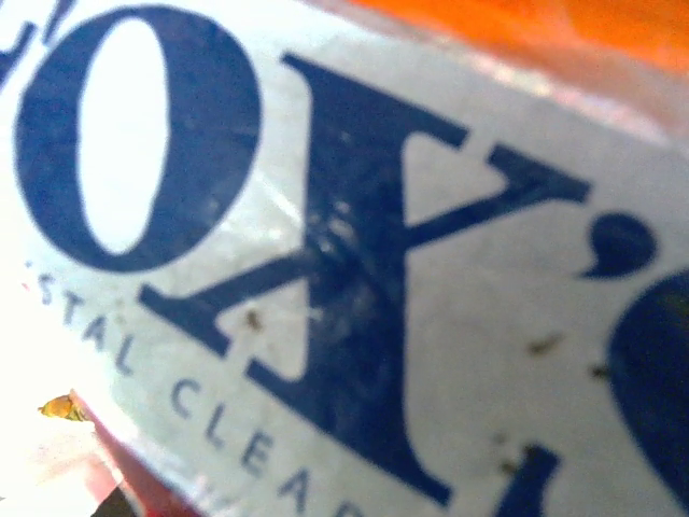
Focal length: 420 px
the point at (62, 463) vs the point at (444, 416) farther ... The point at (62, 463).
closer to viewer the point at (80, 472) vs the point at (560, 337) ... The point at (560, 337).
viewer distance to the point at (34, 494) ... 24.7cm.
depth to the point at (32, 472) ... 24.8cm.
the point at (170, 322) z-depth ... 5.0cm.
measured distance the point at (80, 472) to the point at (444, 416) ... 27.2cm.
